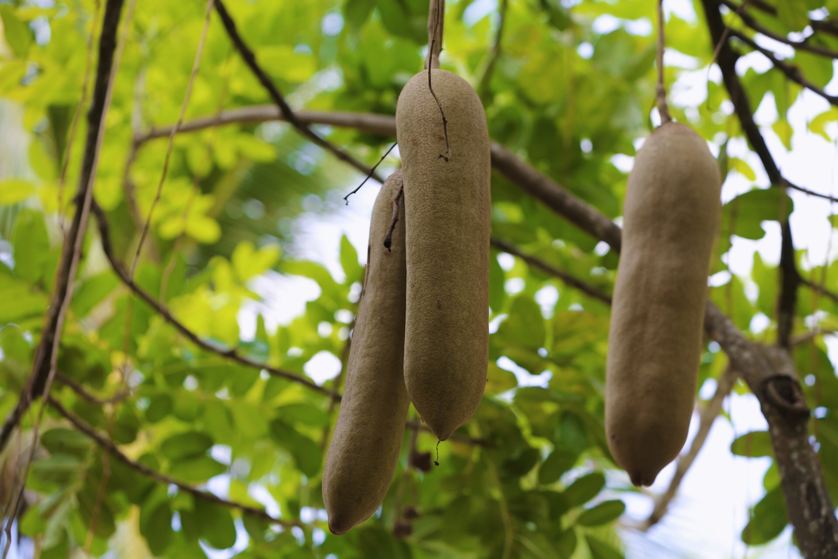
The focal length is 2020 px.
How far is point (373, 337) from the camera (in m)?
2.22
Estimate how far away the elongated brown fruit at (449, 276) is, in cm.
216.2
